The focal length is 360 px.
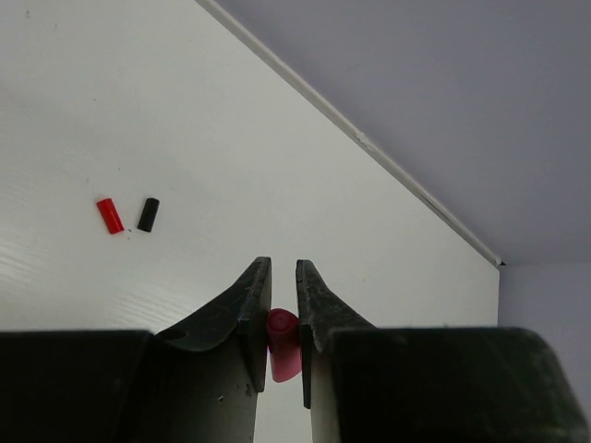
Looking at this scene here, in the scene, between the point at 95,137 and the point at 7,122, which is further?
the point at 95,137

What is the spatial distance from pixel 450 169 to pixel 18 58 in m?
0.579

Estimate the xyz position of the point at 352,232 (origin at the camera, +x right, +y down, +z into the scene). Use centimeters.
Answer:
(7.7, 0.8, 51.8)

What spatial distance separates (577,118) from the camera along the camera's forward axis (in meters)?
0.447

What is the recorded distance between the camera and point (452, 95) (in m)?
0.468

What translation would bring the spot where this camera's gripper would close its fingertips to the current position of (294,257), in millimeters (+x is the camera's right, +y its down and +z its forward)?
(1, 22, 291)

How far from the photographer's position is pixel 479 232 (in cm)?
77.2

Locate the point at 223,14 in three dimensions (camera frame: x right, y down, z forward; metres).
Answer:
(-0.089, -0.252, 0.425)

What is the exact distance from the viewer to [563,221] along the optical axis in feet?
2.151

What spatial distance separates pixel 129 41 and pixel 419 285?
0.534 meters

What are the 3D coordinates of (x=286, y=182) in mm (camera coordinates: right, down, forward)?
(-14, -55, 451)

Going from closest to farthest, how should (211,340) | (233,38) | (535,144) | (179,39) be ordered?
1. (211,340)
2. (179,39)
3. (233,38)
4. (535,144)

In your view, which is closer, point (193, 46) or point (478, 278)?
point (193, 46)

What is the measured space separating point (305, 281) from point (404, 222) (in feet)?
1.735

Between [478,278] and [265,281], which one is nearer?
[265,281]

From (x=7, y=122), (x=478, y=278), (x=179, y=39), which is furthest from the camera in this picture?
(x=478, y=278)

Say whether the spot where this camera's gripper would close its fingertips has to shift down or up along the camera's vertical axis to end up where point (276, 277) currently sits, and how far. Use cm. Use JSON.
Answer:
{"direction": "down", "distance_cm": 4.2}

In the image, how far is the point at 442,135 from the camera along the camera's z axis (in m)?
0.539

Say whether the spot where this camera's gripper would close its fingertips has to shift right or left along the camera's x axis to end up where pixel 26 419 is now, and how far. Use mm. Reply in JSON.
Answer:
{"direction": "left", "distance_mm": 16}

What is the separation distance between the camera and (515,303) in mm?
823

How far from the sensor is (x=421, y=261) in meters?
0.625

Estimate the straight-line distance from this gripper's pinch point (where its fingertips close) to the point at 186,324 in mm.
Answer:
71

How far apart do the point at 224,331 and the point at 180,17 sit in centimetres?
41.3

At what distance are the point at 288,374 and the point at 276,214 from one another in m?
0.315

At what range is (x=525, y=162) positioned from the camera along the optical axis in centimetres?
54.5

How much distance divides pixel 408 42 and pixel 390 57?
30mm

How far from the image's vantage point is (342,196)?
0.514 m
